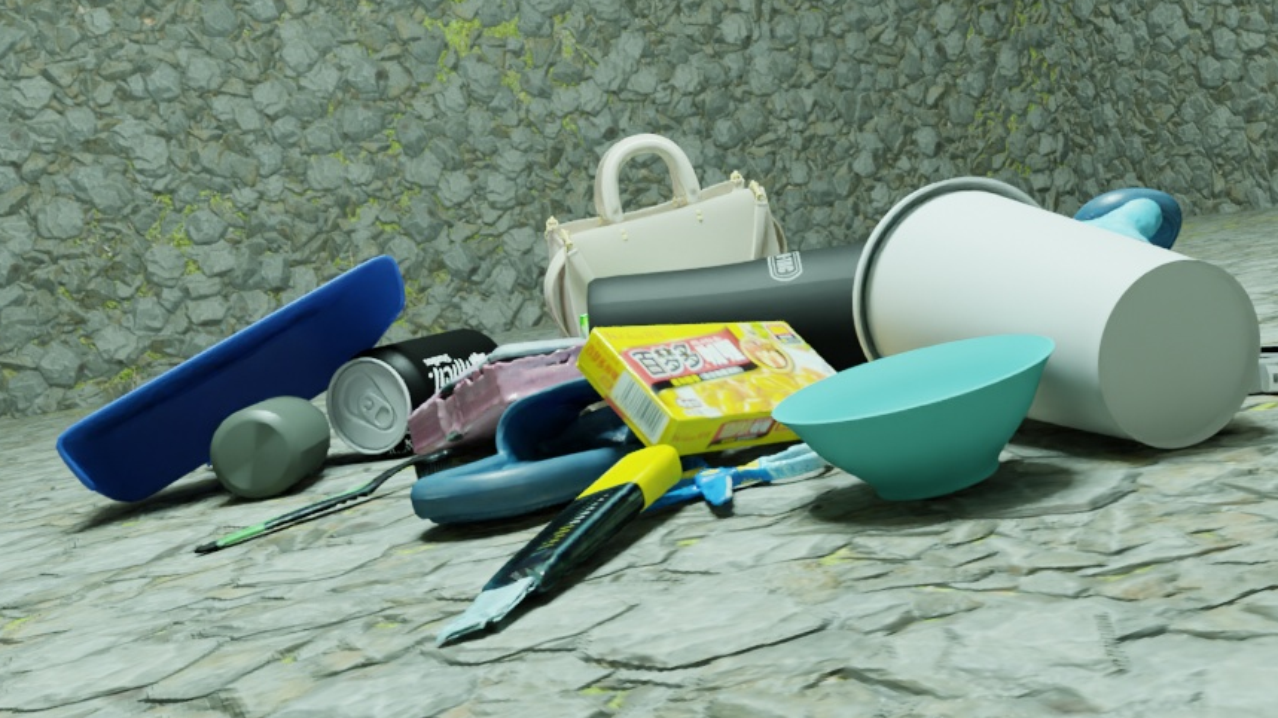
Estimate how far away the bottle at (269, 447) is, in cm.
91.6
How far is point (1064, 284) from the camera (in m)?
0.613
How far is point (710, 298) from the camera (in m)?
0.855
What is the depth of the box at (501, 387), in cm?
87.9
